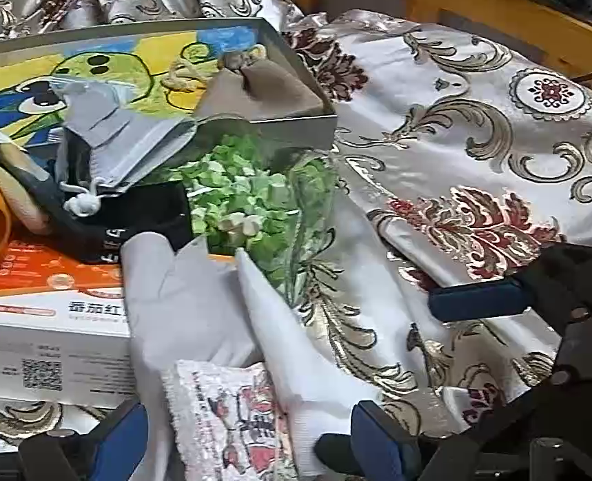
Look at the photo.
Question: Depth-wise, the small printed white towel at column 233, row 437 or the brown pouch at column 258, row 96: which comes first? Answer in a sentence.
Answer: Of the two, the small printed white towel at column 233, row 437 and the brown pouch at column 258, row 96, the one nearest the camera is the small printed white towel.

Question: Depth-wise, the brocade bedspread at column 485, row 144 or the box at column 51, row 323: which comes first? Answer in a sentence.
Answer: Of the two, the brocade bedspread at column 485, row 144 and the box at column 51, row 323, the one nearest the camera is the box.

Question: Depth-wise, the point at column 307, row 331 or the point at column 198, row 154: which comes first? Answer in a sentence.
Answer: Of the two, the point at column 307, row 331 and the point at column 198, row 154, the one nearest the camera is the point at column 307, row 331.

